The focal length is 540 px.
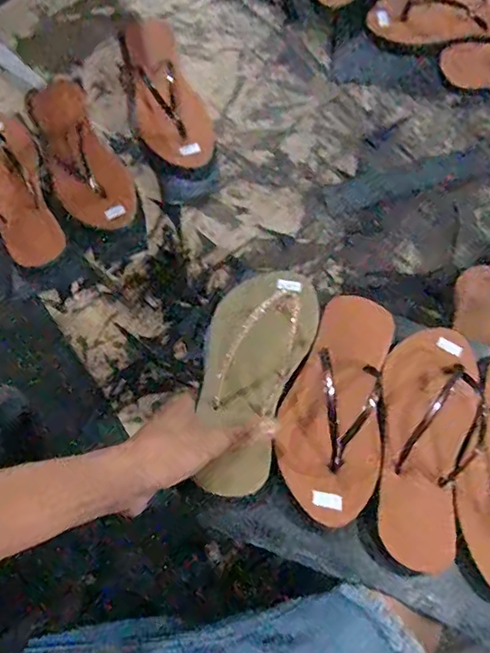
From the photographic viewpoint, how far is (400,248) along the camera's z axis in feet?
2.277

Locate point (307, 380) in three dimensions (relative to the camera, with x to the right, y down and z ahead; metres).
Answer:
(0.057, 0.052, 0.500)

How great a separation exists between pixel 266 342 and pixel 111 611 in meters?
0.266

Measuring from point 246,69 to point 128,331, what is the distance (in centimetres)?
39.8

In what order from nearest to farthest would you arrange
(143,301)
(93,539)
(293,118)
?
(93,539), (143,301), (293,118)

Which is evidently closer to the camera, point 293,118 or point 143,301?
point 143,301

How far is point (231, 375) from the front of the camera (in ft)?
1.594

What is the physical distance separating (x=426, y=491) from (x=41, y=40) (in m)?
0.788

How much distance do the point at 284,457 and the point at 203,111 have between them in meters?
0.499

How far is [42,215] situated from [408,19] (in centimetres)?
56.4

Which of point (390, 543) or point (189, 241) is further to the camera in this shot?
point (189, 241)

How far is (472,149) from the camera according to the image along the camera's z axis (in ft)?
2.527

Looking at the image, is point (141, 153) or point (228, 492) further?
point (141, 153)

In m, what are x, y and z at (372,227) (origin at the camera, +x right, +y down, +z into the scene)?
(0.159, -0.122, 0.701)

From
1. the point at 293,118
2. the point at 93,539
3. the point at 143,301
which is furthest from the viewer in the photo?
the point at 293,118

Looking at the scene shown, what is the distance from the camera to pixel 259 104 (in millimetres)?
752

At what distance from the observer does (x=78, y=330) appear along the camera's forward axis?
66.1 cm

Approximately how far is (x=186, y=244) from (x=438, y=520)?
0.432 m

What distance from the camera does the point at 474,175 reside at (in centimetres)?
75.7

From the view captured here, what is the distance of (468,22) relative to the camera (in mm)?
791

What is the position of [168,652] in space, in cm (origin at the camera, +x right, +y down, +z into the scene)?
(-5.9, 25.3, 39.5)

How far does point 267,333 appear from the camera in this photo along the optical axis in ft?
1.695

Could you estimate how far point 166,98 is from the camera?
2.393ft
